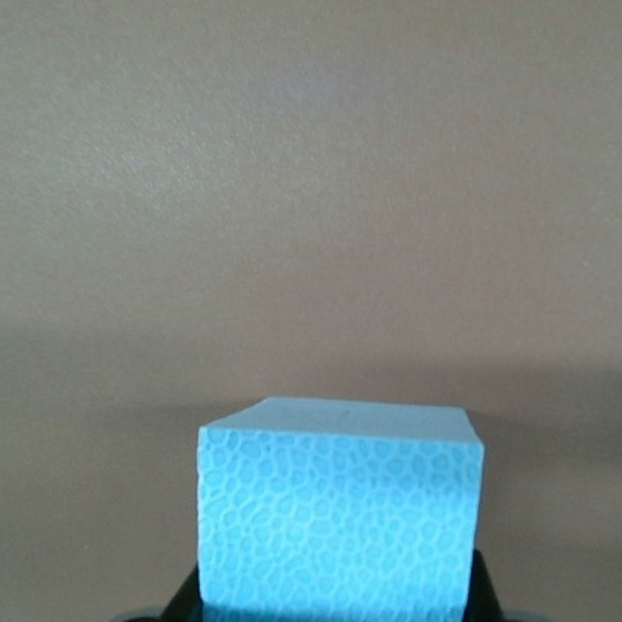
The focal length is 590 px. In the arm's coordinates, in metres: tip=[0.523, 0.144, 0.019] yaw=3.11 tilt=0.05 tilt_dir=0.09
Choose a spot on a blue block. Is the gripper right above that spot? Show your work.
Blue block: pixel (340, 505)
Going straight down, the gripper lands at: (347, 578)
Offset right in the image ≈ 0.003 m
Offset up in the image ≈ 0.034 m
Image right, in the arm's axes = (cos(yaw), sin(yaw)) = (cos(3.11), sin(3.11)) = (-1.000, 0.032)
Image up, in the arm's axes = (-sin(yaw), cos(yaw)) = (-0.032, -1.000)
Move = offset right × image right + offset up × image up = 0.003 × (-1.000, 0.032) + 0.034 × (-0.032, -1.000) = (-0.004, -0.034) m
Goal = tip + move = (0.523, 0.144) + (-0.004, -0.034) = (0.519, 0.110) m
Length of the move = √((-0.004)² + (-0.034)²) = 0.034 m
Lined up (within 0.02 m)? 0.034 ≥ 0.02, so no
